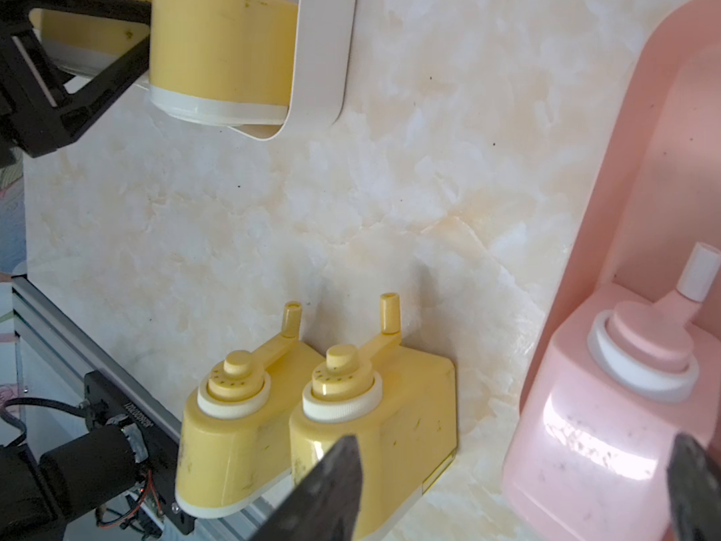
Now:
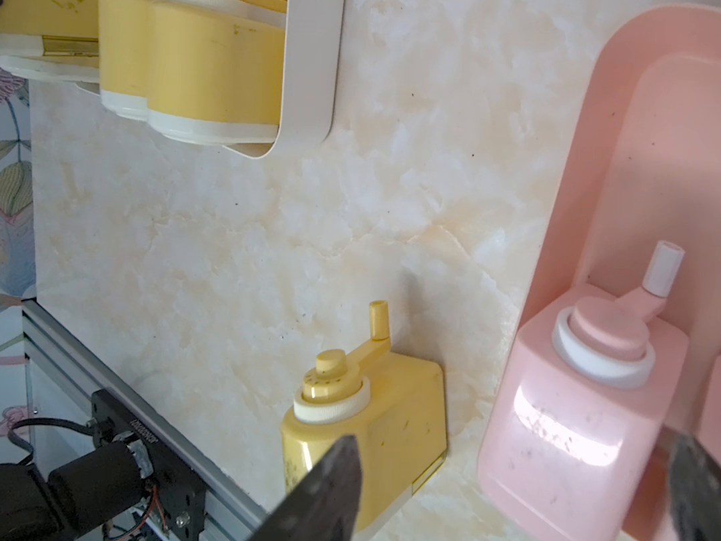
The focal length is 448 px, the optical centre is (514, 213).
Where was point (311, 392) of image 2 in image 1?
[322, 389]
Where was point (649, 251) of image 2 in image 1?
[685, 253]
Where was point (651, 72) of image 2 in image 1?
[692, 62]
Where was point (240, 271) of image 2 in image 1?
[241, 256]
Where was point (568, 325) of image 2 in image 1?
[606, 331]
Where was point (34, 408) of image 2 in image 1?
[24, 387]
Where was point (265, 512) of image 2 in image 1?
[269, 507]
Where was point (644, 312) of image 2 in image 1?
[682, 318]
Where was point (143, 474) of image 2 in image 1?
[138, 458]
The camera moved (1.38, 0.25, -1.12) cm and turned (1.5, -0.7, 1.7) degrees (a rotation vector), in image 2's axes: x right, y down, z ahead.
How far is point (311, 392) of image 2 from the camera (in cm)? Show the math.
Match in image 1: (322, 389)
Lens distortion: small, but non-square pixels can throw off triangulation
Depth ≈ 21.0 cm
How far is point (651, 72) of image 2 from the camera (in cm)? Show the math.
Match in image 1: (692, 62)
Lens distortion: small, but non-square pixels can throw off triangulation
Depth ≈ 19.3 cm
